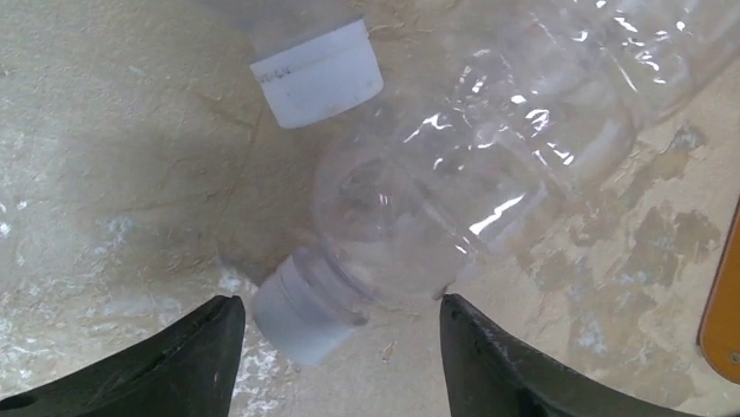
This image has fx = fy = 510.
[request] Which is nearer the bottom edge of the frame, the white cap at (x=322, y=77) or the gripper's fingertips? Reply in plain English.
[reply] The gripper's fingertips are closer to the bottom edge than the white cap at (x=322, y=77).
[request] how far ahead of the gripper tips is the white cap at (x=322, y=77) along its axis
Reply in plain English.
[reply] The approach depth from the fingertips to the white cap at (x=322, y=77) is about 2.2 centimetres.
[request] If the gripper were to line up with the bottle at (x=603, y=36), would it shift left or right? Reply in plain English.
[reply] Relative to the end effector, the bottle at (x=603, y=36) falls on the right.
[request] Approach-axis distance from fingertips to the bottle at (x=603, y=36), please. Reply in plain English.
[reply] The forward offset of the bottle at (x=603, y=36) from the gripper's fingertips along the gripper's axis is 10.5 centimetres.
